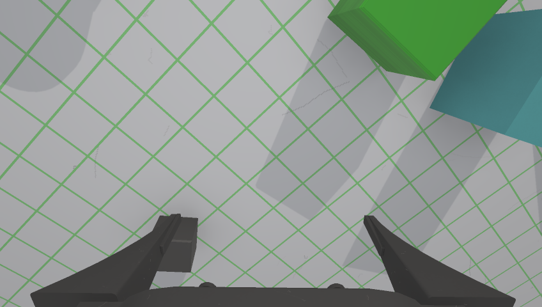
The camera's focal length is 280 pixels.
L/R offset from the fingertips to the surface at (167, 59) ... Left 2.4in
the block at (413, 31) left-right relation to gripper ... Right
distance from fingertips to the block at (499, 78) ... 5.3in
